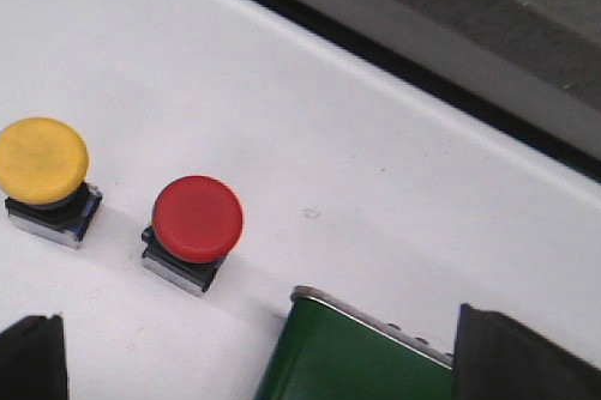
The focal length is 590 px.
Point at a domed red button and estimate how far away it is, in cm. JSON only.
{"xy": [196, 213], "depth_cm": 24.6}
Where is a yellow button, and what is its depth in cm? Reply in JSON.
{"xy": [38, 156], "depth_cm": 24.2}
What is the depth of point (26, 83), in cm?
33.0
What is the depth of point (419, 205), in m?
0.356
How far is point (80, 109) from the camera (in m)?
0.332
